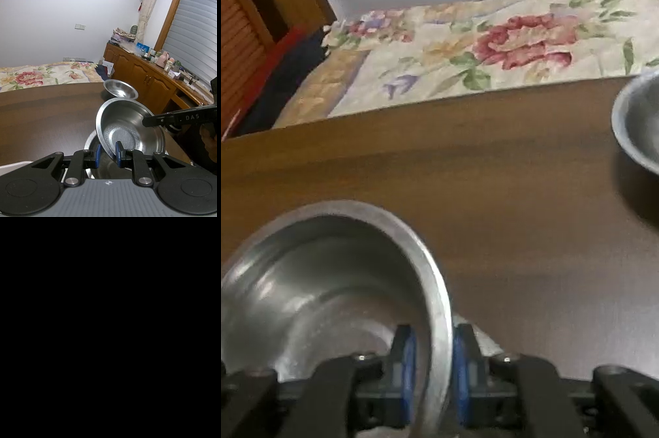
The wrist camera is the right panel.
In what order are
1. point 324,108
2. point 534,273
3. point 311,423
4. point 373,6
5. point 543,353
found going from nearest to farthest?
point 311,423
point 543,353
point 534,273
point 324,108
point 373,6

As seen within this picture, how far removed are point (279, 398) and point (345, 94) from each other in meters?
1.107

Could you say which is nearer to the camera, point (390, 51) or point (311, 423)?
point (311, 423)

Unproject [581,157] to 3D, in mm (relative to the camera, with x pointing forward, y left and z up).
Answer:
(337, -102, 44)

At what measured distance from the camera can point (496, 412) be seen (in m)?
0.094

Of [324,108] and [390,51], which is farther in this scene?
[390,51]

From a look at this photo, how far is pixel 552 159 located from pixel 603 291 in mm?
123

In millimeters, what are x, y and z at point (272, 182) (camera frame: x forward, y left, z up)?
(474, 172, 38)

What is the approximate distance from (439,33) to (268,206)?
37.54 inches

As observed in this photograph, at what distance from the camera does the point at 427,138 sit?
1.389 feet

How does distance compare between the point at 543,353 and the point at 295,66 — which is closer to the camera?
the point at 543,353

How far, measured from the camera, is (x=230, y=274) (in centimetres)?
18.1

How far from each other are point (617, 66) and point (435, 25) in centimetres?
59.9

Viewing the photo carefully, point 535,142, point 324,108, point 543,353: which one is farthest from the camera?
point 324,108

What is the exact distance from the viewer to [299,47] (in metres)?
1.284

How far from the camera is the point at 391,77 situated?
1120mm

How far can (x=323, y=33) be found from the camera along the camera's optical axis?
1.375 metres

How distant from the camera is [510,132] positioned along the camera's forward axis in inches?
15.18

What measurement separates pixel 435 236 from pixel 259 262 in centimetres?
16.8

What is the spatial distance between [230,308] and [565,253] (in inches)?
7.61

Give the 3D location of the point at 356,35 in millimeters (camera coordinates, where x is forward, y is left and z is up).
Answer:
(1339, 245, 542)

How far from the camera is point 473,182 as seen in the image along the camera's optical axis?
360mm

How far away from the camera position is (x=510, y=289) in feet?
0.927
